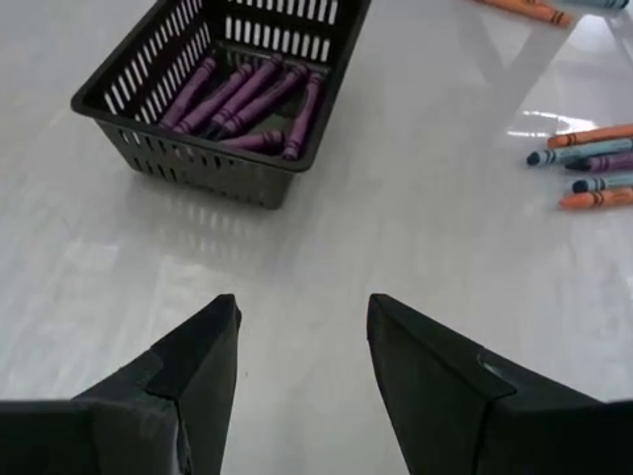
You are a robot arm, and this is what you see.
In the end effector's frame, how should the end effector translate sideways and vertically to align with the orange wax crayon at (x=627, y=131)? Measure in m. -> right: 0.225 m / up: 0.028 m
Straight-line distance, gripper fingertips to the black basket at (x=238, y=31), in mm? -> about 246 mm
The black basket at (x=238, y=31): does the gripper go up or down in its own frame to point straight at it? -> up
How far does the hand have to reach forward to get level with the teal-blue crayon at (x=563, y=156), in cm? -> about 16.7 cm
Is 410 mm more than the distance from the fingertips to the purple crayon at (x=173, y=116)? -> yes
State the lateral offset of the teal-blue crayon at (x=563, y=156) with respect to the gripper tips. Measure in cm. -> right: 17.4 cm
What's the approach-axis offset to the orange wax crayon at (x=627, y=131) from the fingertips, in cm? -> about 18.6 cm
